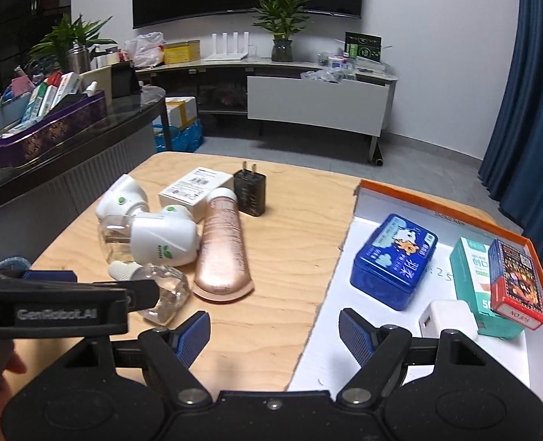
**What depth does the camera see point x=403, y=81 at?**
around 134 cm

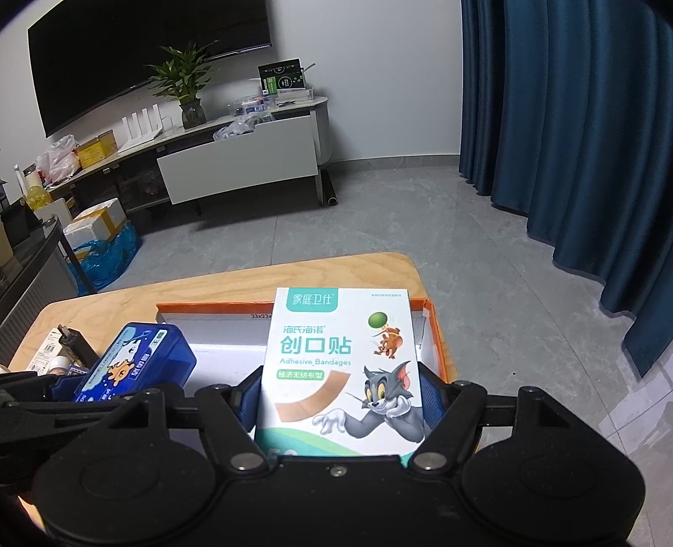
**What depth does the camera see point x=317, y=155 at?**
around 112 cm

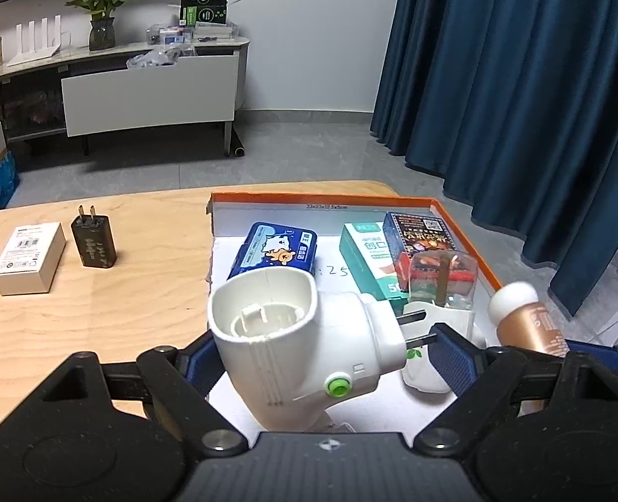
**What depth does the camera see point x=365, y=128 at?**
around 185 cm

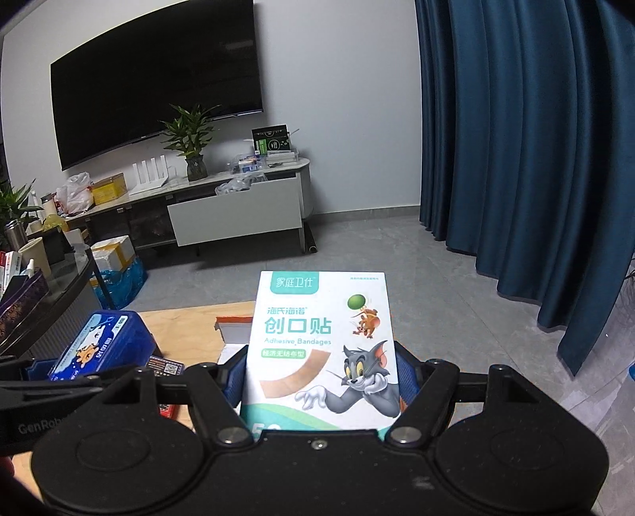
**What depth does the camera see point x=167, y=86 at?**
around 122 cm

